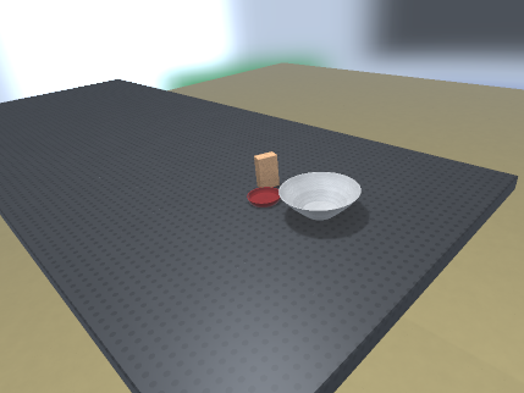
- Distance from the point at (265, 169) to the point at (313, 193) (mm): 101
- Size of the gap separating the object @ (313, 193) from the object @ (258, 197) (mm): 28
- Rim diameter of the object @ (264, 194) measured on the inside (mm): 56
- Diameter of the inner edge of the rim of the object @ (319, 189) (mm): 126
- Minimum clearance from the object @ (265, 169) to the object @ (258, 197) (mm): 8
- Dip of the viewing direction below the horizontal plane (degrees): 29
